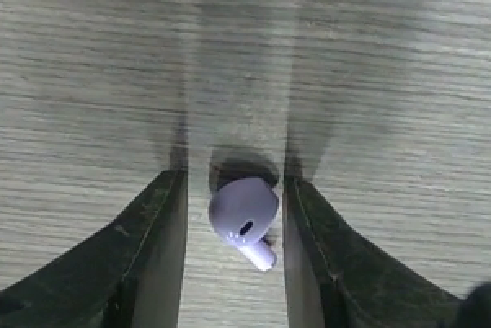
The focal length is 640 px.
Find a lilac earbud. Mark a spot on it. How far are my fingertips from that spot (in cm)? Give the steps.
Where the fingertips would meet: at (230, 186), depth ≈ 14.9 cm
Lilac earbud: at (245, 208), depth ≈ 14.6 cm
Forward = object depth - fingertip depth = 14.6 - 14.9 = -0.3 cm
Right of the fingertips ≈ 0.3 cm
Down from the fingertips ≈ 0.5 cm
Straight-line distance = sqrt(forward^2 + right^2 + down^2) = sqrt((-0.3)^2 + 0.3^2 + 0.5^2) = 0.7 cm
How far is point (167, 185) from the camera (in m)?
0.134
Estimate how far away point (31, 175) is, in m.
0.152
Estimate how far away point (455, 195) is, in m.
0.152
